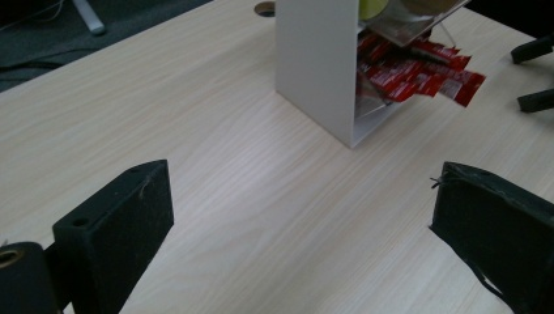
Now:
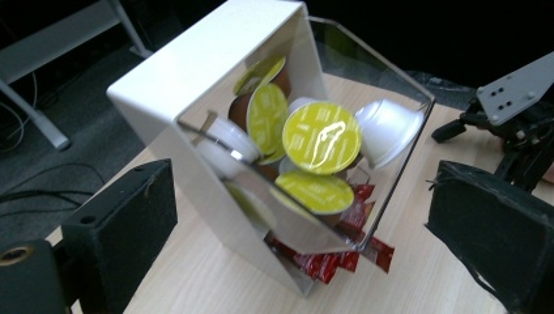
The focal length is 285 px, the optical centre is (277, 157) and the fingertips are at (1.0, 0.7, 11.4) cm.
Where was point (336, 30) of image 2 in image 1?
out of view
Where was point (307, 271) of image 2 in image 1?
[383, 90]
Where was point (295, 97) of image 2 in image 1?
out of view
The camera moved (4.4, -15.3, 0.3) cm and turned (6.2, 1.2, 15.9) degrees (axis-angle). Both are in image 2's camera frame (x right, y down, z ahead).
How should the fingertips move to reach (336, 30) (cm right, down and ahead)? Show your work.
Same point in image 1: out of view, so can't triangulate
Estimated depth ≈ 20.5 cm
Right of the camera = (x - centre x) · depth / focal length = (336 - 277) · 20.5 / 285 = 4.2 cm
Down from the camera = (y - centre y) · depth / focal length = (30 - 157) · 20.5 / 285 = -9.1 cm
Offset = (right, down, depth) - fingertips = (4.2, -9.1, 20.5) - (1.0, 0.7, 11.4) = (3.2, -9.8, 9.1) cm
Between the fingers? no
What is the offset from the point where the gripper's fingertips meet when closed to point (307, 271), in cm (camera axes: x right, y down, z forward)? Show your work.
Same point in image 1: (383, 90)
Lens distortion: small
With the camera's turn undone = (383, 90) rotated by (-6.2, -1.2, -15.9) degrees = (356, 97)
Shift in y = 97 - 271 = -174 px
Pixels from centre = 97 - 157 = -60 px
Depth = (focal length · move down - pixels from centre · move ahead) / shift = (285 · (-15.3) - (-60) · 0.3) / (-174) = (-4360.5 - (-18)) / (-174) = -4342.5 / (-174) = 25.0 cm
Right of the camera = (x - centre x) · depth / focal length = (307 - 277) · 25.0 / 285 = 2.6 cm
Down from the camera = (y - centre y) · depth / focal length = (271 - 157) · 25.0 / 285 = 10.0 cm
Offset = (right, down, depth) - fingertips = (2.6, 10.0, 25.0) - (1.0, 0.7, 11.4) = (1.6, 9.3, 13.6) cm
Between the fingers? no
